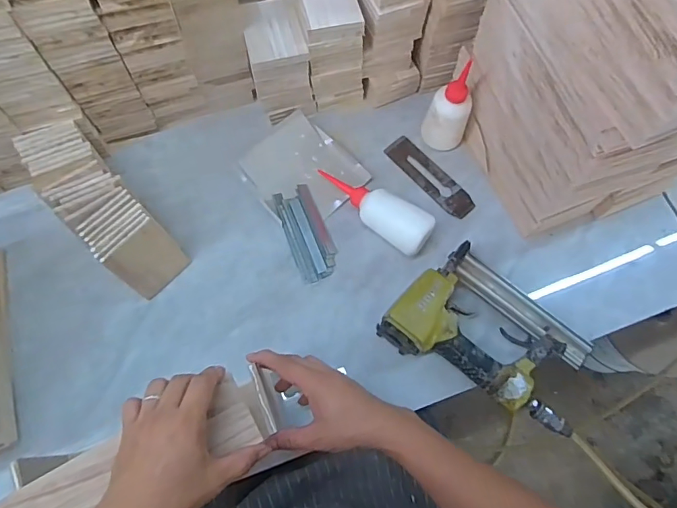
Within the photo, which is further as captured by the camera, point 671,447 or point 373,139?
point 671,447

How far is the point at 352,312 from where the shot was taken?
25.28 inches

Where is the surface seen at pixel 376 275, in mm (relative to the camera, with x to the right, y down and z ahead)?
(53, 30, 667)

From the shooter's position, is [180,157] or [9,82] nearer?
[9,82]

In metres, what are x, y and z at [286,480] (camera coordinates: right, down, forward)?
(-0.059, 0.256, 0.548)

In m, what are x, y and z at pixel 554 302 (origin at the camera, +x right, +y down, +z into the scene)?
(0.301, 0.067, 0.659)

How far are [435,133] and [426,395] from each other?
0.362 meters

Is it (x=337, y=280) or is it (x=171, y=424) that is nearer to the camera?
(x=171, y=424)

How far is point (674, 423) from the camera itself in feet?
4.085

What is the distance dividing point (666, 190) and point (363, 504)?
23.99 inches

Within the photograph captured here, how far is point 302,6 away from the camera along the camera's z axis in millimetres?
609

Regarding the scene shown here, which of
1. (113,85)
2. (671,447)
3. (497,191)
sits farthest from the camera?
(671,447)

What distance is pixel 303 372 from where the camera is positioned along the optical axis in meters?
0.495

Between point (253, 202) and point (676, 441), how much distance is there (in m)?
1.276

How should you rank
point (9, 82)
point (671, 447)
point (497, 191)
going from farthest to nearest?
point (671, 447)
point (497, 191)
point (9, 82)

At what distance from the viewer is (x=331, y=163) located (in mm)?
707

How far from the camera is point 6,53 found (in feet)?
1.694

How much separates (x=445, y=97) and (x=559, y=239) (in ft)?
0.853

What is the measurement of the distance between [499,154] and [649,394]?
39.30 inches

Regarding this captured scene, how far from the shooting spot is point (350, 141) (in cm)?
72.2

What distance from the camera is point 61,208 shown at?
0.583m

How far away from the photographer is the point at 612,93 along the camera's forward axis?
422 mm

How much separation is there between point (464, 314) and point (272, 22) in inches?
18.08
